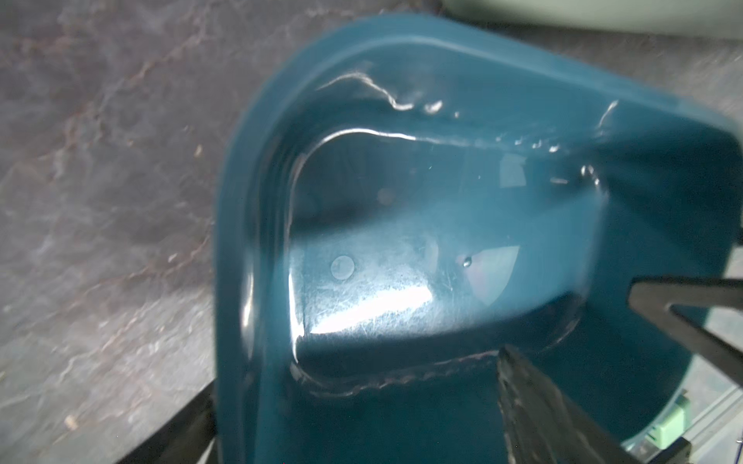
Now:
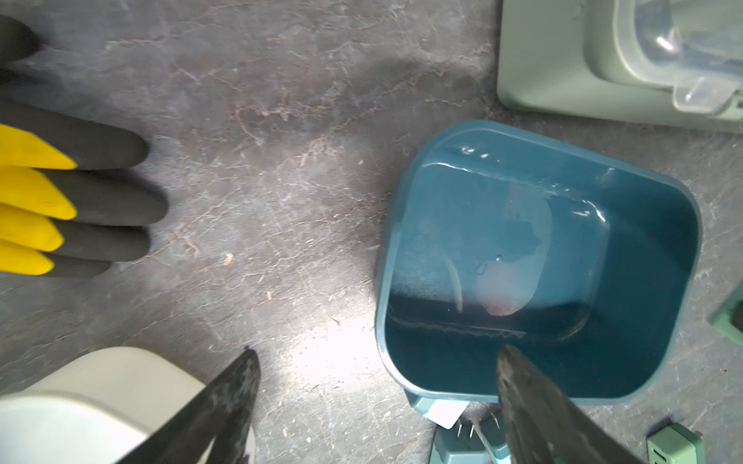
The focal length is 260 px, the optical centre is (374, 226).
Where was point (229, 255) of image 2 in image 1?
out of view
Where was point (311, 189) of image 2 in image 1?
[100, 219]
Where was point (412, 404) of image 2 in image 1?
out of view
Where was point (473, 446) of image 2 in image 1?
out of view
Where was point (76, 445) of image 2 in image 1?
out of view
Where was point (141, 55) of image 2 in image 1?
out of view
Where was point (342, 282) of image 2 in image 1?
hidden
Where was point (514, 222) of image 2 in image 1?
[483, 208]
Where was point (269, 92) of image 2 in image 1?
out of view
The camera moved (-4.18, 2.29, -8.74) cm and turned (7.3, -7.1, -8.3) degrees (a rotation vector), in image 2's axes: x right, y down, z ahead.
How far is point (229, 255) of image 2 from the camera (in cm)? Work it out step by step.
Same point in image 1: out of view, so can't triangulate
Depth ≈ 19.1 cm
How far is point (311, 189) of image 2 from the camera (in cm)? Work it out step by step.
Same point in image 1: (100, 219)
Lens distortion: small
Without the rotation = (100, 219) rotated by (-7.3, 7.1, 8.3) degrees = (162, 218)
Parallax in x = 162 - 311 = -149 px
Pixels from centre = 162 - 374 = -212 px
Depth = (focal length × move right - pixels from centre × move ahead) / parallax = (260 × (-4.18) - (-212) × (-8.74)) / (-149) = (-1086.8 - 1852.88) / (-149) = -2939.68 / (-149) = 19.7 cm
